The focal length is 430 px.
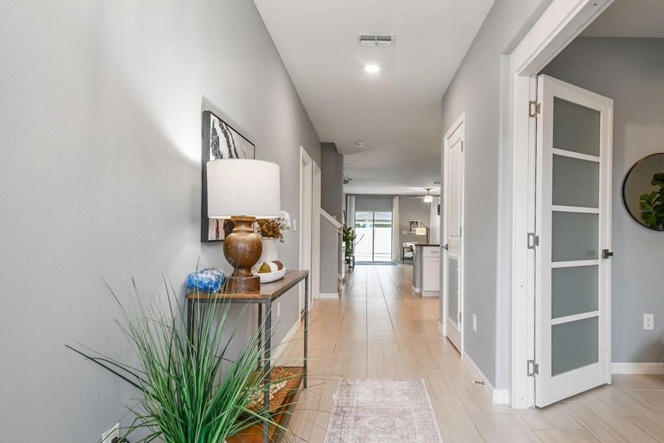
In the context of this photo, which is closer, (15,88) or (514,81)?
(15,88)

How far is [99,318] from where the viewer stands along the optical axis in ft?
4.05

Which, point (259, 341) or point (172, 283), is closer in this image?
point (172, 283)

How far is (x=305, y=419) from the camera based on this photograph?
2.33m

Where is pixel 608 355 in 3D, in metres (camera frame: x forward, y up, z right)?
(2.75, -0.91, 1.88)

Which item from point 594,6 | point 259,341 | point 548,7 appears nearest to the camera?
point 594,6

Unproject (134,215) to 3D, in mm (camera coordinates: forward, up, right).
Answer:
(1415, 17, -616)

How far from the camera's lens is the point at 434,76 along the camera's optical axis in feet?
13.2

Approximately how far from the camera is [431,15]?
290 centimetres

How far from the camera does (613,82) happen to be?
3029mm

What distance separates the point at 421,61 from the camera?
3.68m

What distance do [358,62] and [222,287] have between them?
2.63 meters

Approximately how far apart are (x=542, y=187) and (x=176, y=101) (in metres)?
1.94

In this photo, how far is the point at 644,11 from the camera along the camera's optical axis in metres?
2.66

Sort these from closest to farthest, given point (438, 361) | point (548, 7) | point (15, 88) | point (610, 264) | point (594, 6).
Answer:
point (15, 88), point (594, 6), point (548, 7), point (610, 264), point (438, 361)

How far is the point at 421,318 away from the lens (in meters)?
5.07

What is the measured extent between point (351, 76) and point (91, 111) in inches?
126

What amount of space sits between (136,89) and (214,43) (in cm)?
83

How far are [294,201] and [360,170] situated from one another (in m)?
5.71

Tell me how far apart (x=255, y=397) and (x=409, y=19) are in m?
2.57

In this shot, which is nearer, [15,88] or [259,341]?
[15,88]

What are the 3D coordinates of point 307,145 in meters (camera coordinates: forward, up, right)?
(5.44, 0.94, -0.29)

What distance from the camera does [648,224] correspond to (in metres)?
2.95
